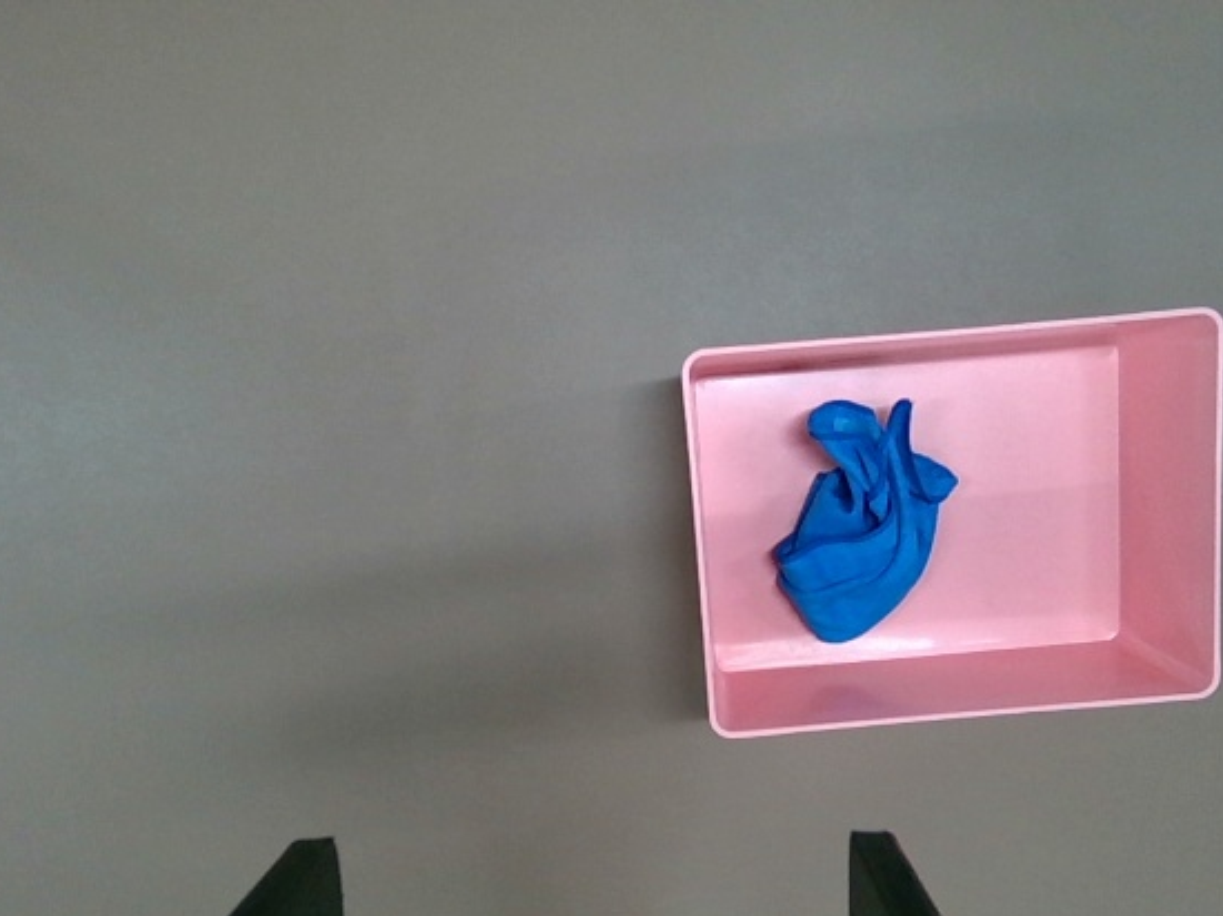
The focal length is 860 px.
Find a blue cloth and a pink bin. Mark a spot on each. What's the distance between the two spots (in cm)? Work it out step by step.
Blue cloth: at (859, 545), depth ≈ 58.5 cm
Pink bin: at (959, 692), depth ≈ 57.2 cm
Difference across the image ≈ 11.7 cm
Depth difference = 58.5 - 57.2 = 1.3 cm
Total distance = sqrt(difference across the image^2 + depth difference^2) = sqrt(11.7^2 + 1.3^2) = 11.8 cm
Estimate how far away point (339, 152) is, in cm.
58.3
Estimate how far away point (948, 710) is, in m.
0.550
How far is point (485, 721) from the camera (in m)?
0.646
